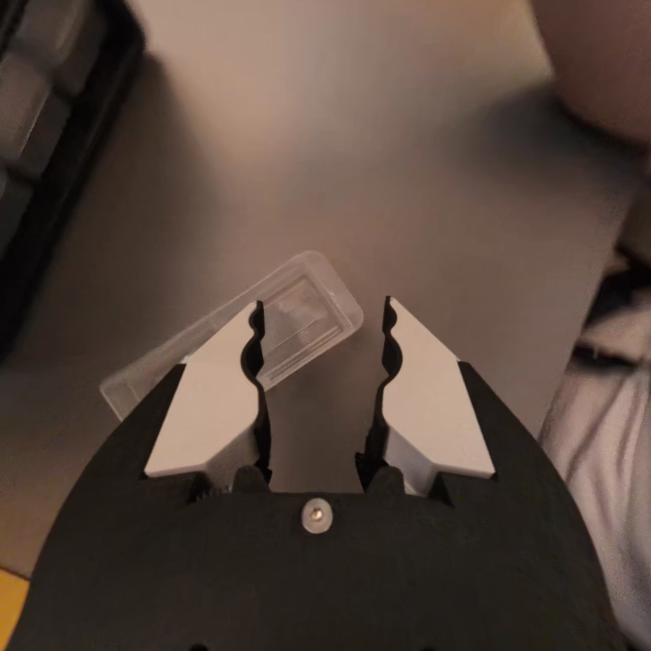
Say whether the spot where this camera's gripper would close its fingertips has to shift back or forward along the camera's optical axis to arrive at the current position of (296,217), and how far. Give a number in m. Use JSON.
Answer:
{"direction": "forward", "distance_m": 0.047}

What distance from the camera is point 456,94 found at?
0.668 feet

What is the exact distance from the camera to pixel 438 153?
0.20m

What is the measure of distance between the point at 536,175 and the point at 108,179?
314 millimetres

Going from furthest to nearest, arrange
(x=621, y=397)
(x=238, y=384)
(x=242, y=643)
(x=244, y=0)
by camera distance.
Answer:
(x=621, y=397) > (x=244, y=0) > (x=238, y=384) > (x=242, y=643)

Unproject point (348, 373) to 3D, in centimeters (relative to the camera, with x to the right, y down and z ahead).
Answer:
(1.6, 3.5, 19.7)

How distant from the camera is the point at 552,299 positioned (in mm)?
201

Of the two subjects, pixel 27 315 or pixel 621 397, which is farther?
pixel 621 397

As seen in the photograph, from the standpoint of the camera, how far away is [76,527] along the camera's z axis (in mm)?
52

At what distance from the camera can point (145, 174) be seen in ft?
0.65

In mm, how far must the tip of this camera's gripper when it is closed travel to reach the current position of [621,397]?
279

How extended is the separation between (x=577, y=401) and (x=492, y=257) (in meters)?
0.18

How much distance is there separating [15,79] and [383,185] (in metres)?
0.21

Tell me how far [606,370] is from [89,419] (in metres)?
0.44

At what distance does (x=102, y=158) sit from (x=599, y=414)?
0.45 metres

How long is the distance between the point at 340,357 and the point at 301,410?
4.7 cm

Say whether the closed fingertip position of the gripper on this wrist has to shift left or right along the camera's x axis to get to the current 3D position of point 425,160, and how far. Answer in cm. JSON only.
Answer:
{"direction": "right", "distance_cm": 7.5}

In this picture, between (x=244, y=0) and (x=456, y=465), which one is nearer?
(x=456, y=465)

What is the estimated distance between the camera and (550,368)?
0.655 feet

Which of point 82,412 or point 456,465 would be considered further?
point 82,412

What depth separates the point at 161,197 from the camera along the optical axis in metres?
0.20

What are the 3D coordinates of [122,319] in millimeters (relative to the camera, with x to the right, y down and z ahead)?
(-145, -4, 195)

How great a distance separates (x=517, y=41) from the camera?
205 mm

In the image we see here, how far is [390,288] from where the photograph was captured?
7.85 inches

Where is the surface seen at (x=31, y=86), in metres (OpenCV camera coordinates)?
(-0.158, -0.128, 0.146)

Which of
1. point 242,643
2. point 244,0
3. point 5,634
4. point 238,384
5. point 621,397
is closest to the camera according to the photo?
point 242,643

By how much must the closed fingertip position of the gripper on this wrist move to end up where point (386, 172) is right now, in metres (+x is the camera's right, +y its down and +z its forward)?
(0.045, -0.098, 0.049)
